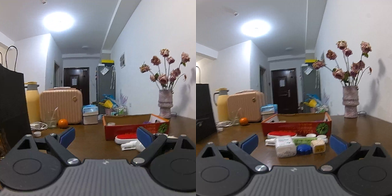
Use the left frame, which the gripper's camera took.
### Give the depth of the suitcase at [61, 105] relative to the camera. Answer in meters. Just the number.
0.73

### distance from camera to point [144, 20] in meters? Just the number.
1.36

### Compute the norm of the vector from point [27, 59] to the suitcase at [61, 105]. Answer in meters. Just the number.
2.88

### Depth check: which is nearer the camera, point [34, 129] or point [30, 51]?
point [34, 129]

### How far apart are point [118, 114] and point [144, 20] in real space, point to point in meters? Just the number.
1.86

